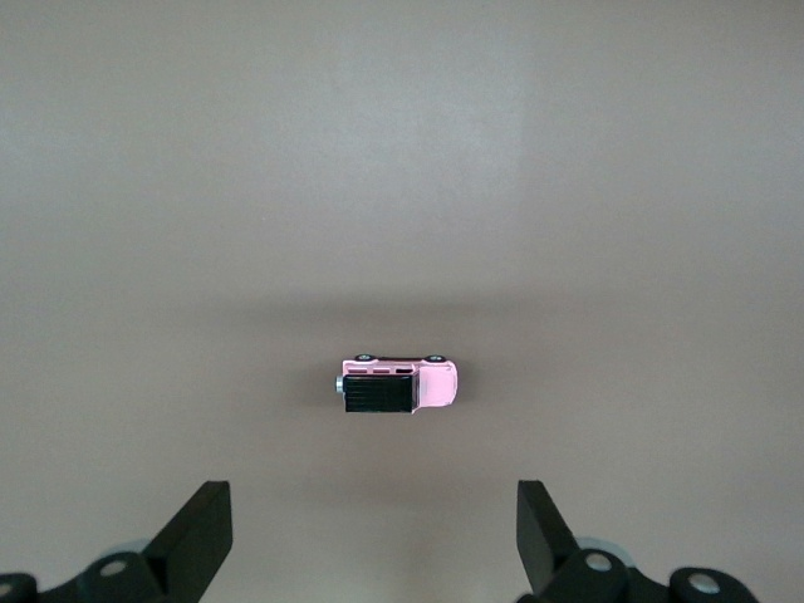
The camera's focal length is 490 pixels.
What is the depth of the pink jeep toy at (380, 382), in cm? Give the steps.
Physical size ≈ 12.7 cm
Opposite edges: (336, 382), (456, 384)
Size in pixels = sqrt((456 - 336)^2 + (384 - 382)^2) = 120 px
Depth = focal length * physical size / size in pixels = 490 * 12.7 / 120 = 51.9 cm
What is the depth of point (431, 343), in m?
0.537
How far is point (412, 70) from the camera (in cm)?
47.8
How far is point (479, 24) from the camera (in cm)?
46.9
